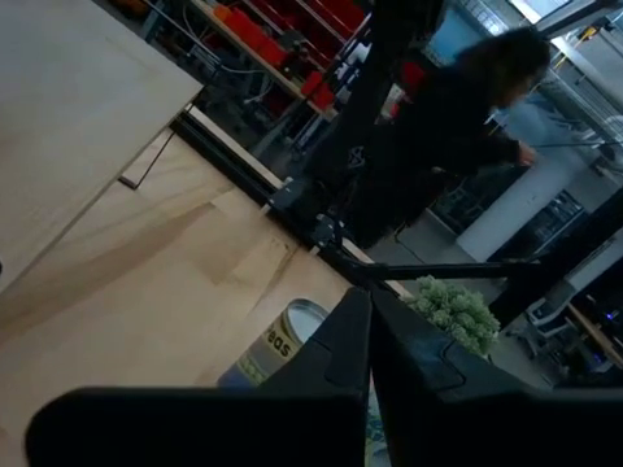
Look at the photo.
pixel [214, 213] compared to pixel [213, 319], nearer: pixel [213, 319]
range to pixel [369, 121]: 23.6 inches
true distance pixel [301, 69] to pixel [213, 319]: 110.3 inches
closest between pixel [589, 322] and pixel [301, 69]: pixel [301, 69]
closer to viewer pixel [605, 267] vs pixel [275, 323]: pixel [275, 323]
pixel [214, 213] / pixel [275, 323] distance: 11.9 inches
